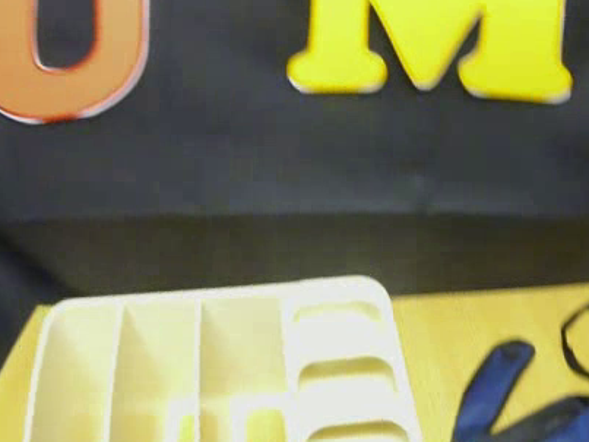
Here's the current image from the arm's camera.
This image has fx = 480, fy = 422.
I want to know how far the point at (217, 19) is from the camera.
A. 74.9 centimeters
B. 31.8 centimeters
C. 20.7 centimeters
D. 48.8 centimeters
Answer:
D
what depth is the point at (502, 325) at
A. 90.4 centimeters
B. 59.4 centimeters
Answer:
B
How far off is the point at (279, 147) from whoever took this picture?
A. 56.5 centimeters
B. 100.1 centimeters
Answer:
A
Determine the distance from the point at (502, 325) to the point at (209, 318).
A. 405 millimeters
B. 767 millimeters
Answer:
A
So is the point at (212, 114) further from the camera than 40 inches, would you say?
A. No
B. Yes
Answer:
A
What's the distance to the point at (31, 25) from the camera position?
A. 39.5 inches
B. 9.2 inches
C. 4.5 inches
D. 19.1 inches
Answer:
D
